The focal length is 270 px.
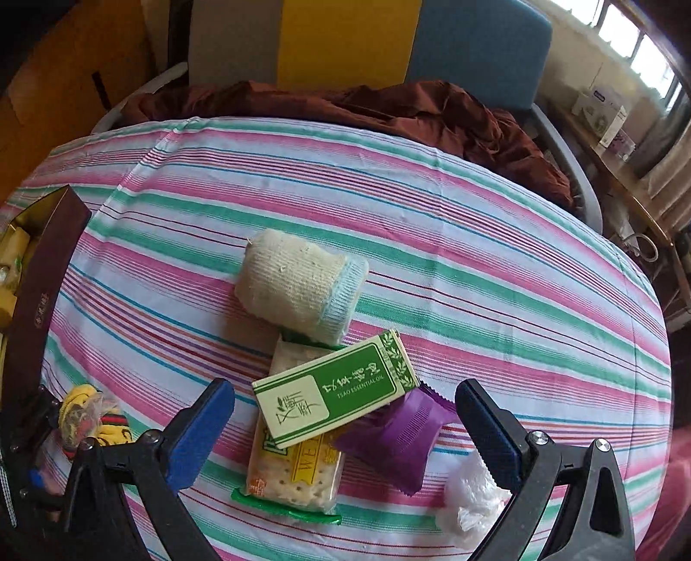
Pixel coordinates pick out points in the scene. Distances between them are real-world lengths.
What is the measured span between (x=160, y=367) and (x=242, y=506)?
105mm

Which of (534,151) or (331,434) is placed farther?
(534,151)

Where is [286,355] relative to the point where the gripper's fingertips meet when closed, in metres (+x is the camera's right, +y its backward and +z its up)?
(-0.033, -0.014, 0.007)

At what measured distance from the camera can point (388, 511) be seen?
0.124m

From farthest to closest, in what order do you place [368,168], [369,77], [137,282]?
[369,77] → [368,168] → [137,282]

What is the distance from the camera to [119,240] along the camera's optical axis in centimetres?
18.0

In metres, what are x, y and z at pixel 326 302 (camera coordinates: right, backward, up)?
(-0.009, -0.136, -0.001)

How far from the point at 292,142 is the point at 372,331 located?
0.213 meters

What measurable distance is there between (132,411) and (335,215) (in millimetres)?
217

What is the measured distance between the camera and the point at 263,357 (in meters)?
0.157

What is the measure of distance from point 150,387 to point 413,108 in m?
0.459

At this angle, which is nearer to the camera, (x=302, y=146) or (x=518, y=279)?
(x=518, y=279)

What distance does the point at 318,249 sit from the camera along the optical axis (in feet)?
0.494

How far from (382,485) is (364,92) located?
1.724ft

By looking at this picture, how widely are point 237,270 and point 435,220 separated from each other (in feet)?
0.547

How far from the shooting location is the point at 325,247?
193 mm

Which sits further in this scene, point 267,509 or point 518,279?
point 518,279

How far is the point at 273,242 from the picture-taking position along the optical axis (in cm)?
14.6

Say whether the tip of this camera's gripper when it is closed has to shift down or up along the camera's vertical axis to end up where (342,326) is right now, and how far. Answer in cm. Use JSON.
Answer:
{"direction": "up", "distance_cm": 2.4}

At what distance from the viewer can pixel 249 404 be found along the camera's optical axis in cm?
14.5

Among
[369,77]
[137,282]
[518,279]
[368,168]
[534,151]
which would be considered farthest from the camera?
[369,77]

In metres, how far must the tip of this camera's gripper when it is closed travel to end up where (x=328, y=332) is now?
0.024

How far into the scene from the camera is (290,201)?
0.684ft

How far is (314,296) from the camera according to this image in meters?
0.136

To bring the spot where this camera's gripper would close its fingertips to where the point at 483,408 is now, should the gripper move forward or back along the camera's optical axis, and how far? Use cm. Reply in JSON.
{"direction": "back", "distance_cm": 4.7}

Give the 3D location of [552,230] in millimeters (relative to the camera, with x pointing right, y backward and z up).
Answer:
(245, -232, 84)

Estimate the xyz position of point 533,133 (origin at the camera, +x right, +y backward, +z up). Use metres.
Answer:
(0.507, -0.463, 0.451)
